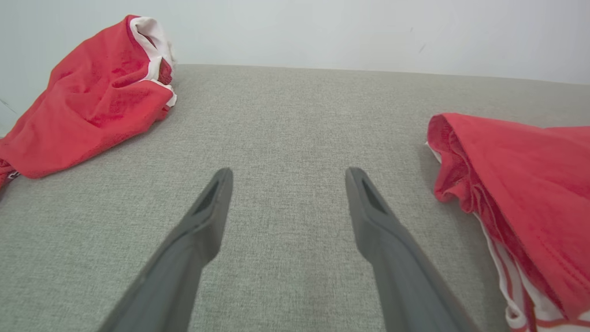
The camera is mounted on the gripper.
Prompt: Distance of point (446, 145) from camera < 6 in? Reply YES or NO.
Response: NO

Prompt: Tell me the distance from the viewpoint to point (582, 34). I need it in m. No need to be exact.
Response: 0.57 m

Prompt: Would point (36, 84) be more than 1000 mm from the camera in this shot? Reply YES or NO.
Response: NO

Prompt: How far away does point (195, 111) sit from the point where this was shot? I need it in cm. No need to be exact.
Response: 31 cm

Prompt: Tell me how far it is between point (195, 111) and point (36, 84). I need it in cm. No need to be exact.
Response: 67 cm

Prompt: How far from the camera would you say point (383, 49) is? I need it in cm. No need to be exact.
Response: 61 cm

